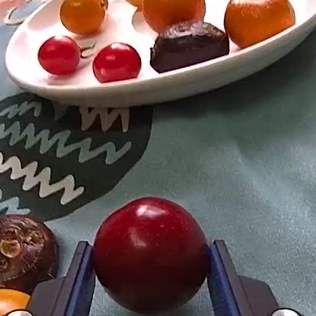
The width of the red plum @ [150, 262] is 4cm.
